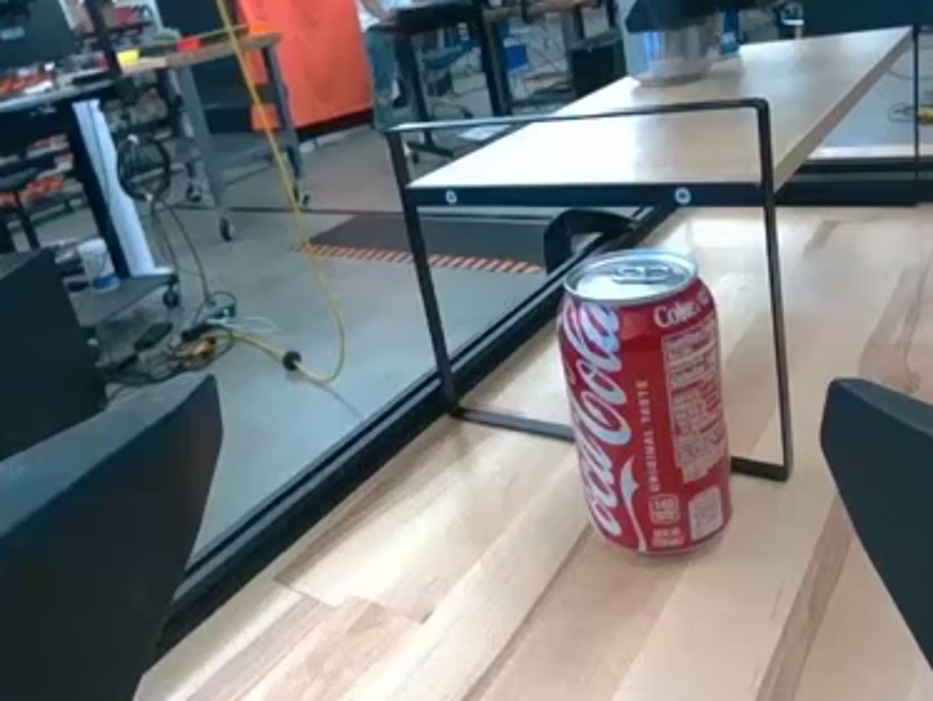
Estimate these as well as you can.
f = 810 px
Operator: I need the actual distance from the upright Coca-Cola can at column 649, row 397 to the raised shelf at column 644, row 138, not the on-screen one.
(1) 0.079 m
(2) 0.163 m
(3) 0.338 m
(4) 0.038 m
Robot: 2
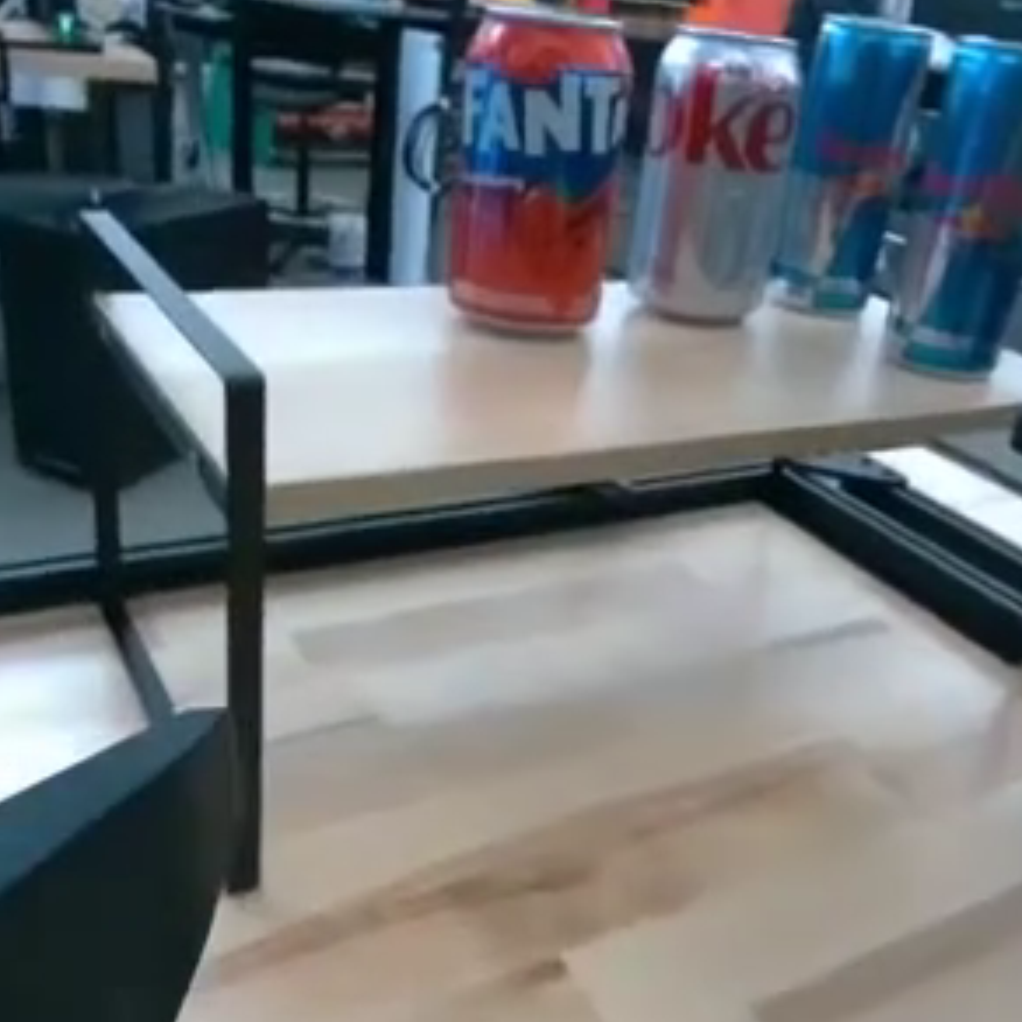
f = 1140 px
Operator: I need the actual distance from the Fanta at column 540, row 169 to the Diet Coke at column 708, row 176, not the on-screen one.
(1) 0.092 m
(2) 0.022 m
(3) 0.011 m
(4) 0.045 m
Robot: 1
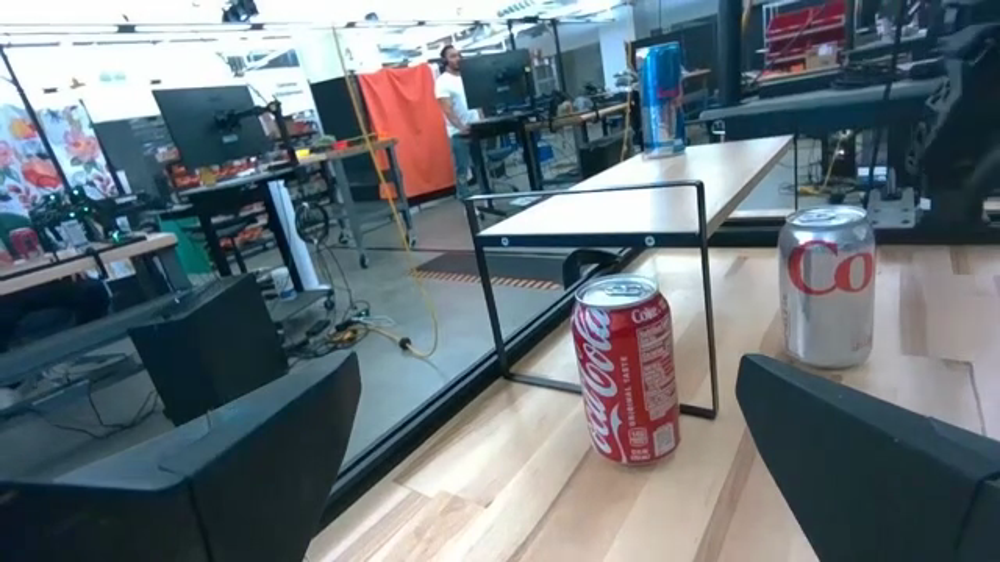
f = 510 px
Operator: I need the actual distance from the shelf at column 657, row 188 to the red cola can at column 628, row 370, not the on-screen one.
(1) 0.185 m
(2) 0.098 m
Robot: 1
